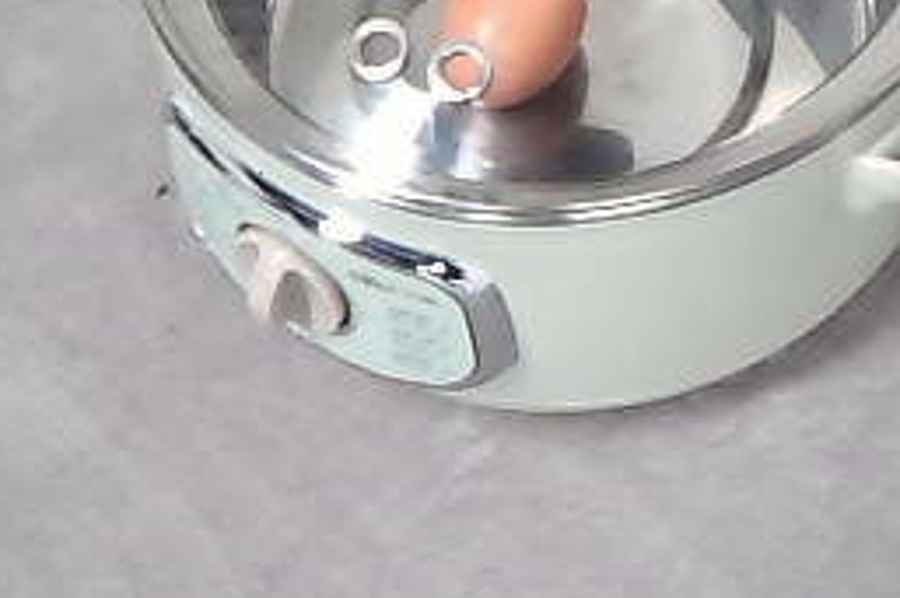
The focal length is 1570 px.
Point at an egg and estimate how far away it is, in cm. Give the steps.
Pixel: (513, 5)
Endpoints: (442, 9), (581, 29)
Size in pixels = √((581 − 442)² + (29 − 9)²) = 140 px
True size ≈ 4.2 cm
Distance from the camera = focal length × true size ÷ size in pixels = 1570 × 4.2 ÷ 140 = 47.1 cm
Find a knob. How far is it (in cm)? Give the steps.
Pixel: (288, 292)
Endpoints: (234, 237), (331, 334)
Size in pixels = √((331 − 234)² + (334 − 237)²) = 137 px
True size ≈ 3.8 cm
Distance from the camera = focal length × true size ÷ size in pixels = 1570 × 3.8 ÷ 137 = 43.5 cm
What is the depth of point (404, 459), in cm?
51.0
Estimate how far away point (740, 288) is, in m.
0.42
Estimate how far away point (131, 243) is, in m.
0.56
